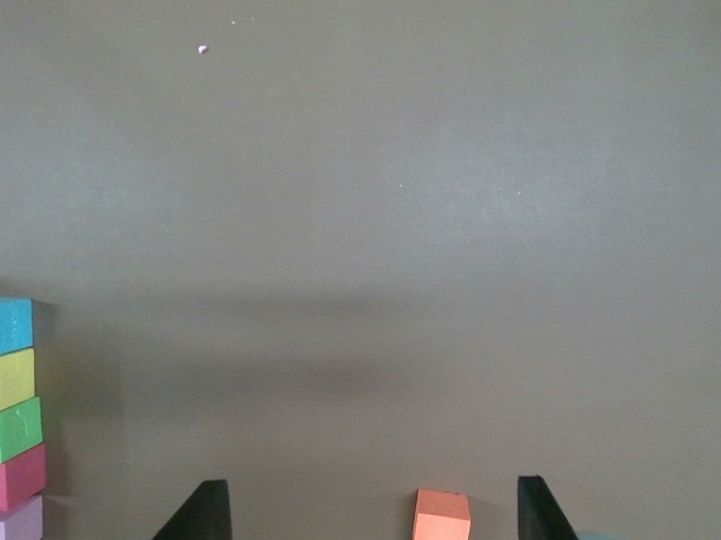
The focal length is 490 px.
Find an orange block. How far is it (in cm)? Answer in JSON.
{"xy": [443, 521], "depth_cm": 56.4}
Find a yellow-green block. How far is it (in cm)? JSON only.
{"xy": [18, 363], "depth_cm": 57.7}
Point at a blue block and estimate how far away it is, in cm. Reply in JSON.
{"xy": [15, 310], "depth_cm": 57.0}
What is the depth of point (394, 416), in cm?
60.4
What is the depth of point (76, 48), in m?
0.551
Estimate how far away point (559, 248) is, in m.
0.570
